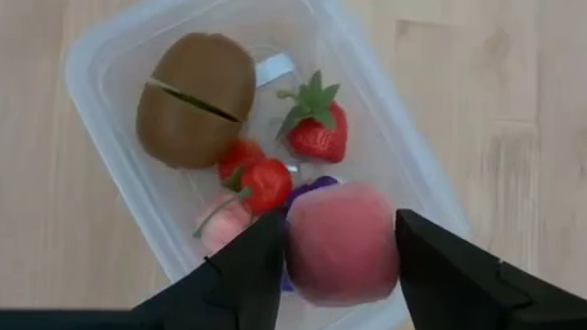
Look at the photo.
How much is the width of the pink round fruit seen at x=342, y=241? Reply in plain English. 0.025 m or so.
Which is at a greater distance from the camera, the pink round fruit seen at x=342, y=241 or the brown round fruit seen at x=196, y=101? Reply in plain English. The farther one is the brown round fruit.
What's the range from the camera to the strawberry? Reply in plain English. Maybe 0.197 m.
